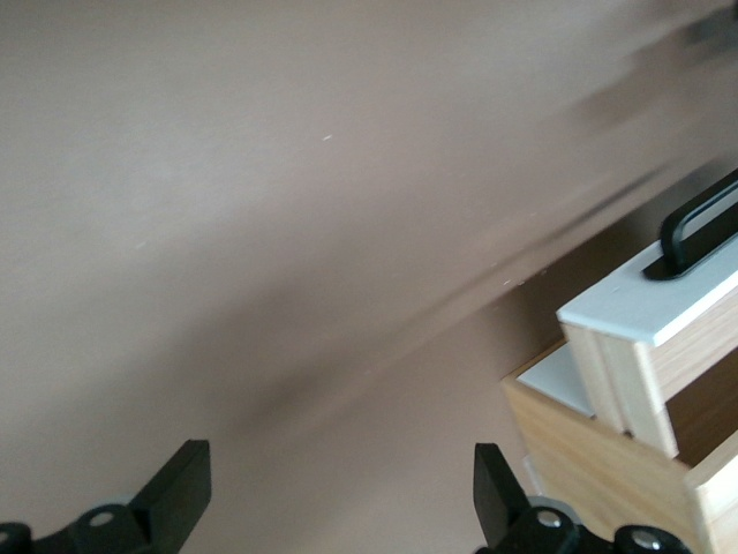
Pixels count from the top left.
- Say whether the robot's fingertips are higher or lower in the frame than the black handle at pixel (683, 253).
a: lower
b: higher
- a
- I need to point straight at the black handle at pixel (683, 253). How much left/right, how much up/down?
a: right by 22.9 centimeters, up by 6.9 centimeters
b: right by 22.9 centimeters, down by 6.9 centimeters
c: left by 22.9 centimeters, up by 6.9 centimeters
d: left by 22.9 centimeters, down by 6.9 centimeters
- a
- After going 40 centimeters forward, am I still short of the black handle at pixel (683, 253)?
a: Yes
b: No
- b
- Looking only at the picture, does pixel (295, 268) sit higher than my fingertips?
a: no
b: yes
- b
